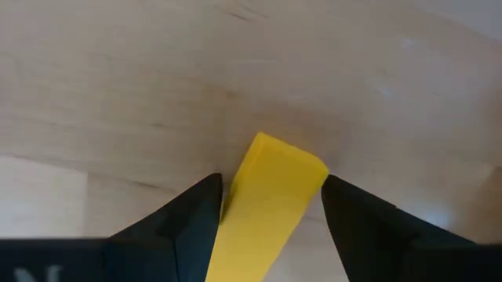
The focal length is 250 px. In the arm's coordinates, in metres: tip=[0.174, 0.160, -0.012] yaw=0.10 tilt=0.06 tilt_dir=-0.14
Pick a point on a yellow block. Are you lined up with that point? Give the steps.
Yellow block: pixel (271, 204)
Going straight down, the gripper lands at: (274, 182)
Error right in the picture ≈ -0.003 m
Error up in the picture ≈ -0.002 m
Picture right, in the arm's axes = (cos(yaw), sin(yaw)) = (cos(0.10), sin(0.10)) = (0.995, 0.100)
Picture up, in the arm's axes = (-sin(yaw), cos(yaw)) = (-0.100, 0.995)
Move = error right × picture right + error up × picture up = -0.003 × (0.995, 0.100) + (-0.002) × (-0.100, 0.995) = (-0.003, -0.002) m
Target = tip + move = (0.174, 0.160) + (-0.003, -0.002) = (0.171, 0.158) m
Length of the move = √((-0.003)² + (-0.002)²) = 0.004 m
Lined up (within 0.02 m)? 0.004 < 0.02, so yes
